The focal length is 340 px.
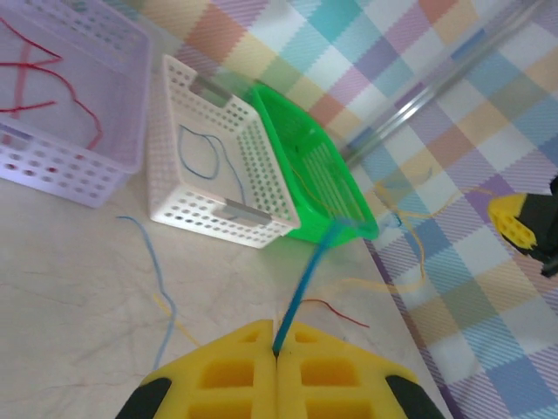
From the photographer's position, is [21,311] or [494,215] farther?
[494,215]

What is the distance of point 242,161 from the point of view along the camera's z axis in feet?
2.16

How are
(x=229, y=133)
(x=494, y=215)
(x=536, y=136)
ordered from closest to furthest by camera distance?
(x=494, y=215), (x=229, y=133), (x=536, y=136)

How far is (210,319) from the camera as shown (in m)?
0.40

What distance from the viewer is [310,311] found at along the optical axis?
0.55 meters

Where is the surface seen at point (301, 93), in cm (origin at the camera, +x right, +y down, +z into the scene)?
(6.6, -28.1, 82.5)

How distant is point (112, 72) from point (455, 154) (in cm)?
79.4

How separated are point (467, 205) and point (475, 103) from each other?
0.27m

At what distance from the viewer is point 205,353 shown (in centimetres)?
7.3

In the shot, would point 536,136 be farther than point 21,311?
Yes

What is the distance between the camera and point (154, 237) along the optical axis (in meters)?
0.42

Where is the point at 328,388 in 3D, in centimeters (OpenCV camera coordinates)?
(1.0, 3.1, 6.0)

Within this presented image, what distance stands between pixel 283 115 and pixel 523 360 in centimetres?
72.1

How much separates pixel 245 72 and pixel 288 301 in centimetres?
49.2

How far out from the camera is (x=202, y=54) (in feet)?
2.22

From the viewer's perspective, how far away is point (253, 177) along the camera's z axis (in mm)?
621

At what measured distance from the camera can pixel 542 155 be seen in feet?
2.41
